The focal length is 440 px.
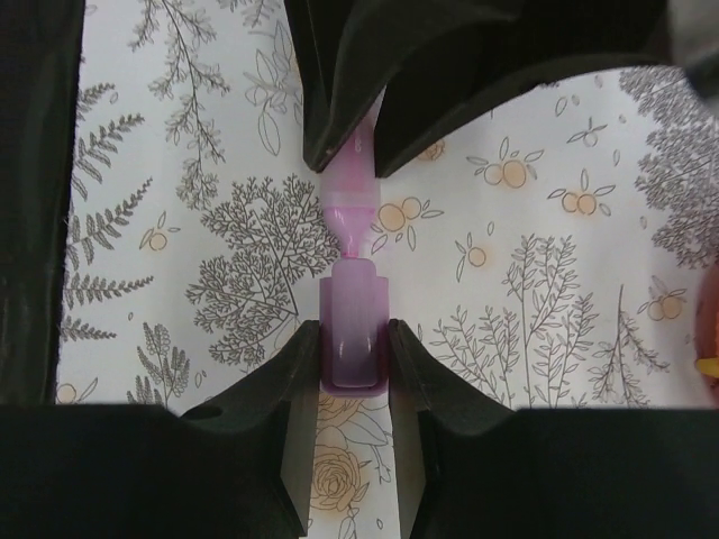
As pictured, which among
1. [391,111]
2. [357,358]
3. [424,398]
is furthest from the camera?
[391,111]

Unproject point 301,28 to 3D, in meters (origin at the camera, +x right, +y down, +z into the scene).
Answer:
(-0.020, -0.085, 0.151)

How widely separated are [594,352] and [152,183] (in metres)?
0.21

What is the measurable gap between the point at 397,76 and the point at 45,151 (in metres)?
0.15

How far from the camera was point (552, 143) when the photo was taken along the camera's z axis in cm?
20.5

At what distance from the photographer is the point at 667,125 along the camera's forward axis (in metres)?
0.21

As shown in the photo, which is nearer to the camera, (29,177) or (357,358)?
(357,358)

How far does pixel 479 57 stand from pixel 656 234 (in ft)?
0.45

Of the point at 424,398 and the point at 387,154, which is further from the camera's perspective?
the point at 387,154

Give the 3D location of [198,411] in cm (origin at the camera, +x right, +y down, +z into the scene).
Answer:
(-2.7, 2.3, 7.3)

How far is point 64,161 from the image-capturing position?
0.624 ft

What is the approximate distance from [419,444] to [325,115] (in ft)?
0.39

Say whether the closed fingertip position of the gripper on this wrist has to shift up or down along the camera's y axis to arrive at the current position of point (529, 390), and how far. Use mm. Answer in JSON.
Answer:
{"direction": "down", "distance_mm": 32}

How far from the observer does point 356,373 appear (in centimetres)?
13.6

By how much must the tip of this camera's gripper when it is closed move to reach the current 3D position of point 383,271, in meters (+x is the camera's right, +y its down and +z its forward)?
(0.012, -0.021, 0.045)

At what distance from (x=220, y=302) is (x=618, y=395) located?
18.0cm

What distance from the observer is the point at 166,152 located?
0.19 metres

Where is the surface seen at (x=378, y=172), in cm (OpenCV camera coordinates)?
(0.8, -4.2, 18.4)

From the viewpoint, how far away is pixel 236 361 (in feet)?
0.61

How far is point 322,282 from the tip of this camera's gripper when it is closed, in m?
0.02

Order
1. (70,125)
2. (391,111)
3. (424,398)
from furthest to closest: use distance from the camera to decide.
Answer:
(70,125) > (391,111) > (424,398)

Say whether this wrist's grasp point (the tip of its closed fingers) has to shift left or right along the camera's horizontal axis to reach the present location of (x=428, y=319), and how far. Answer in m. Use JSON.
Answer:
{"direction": "right", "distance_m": 0.031}

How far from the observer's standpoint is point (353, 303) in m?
0.14

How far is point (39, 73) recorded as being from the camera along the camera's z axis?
0.19 metres

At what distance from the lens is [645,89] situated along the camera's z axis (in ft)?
0.69

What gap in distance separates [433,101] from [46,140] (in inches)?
6.59
